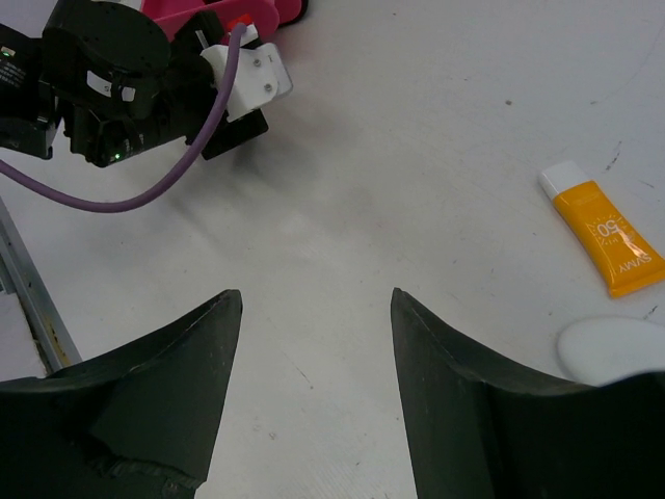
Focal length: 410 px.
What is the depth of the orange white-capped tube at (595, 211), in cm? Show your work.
Real size ≈ 11.3 cm
Edge pixels: (564, 163), (643, 287)
Size in pixels = √((643 − 564)² + (287 − 163)²) = 147 px
Distance from the camera = focal length × real size / size in pixels = 410 × 11.3 / 147 = 31.5 cm
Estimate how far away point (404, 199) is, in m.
0.385
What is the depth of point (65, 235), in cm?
49.3
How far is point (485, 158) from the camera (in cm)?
38.0
